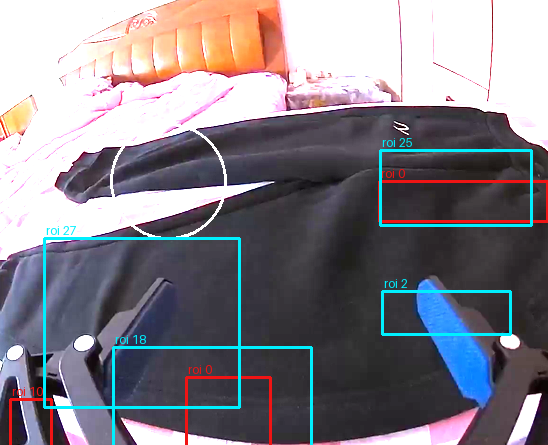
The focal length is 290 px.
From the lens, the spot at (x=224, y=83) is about 129 centimeters away.
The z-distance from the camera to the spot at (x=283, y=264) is 25 centimeters.
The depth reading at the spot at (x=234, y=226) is 31 centimeters.
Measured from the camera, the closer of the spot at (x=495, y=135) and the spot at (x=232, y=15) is the spot at (x=495, y=135).
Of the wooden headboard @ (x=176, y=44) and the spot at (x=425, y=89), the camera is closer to the spot at (x=425, y=89).
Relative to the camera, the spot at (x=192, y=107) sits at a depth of 106 centimeters.
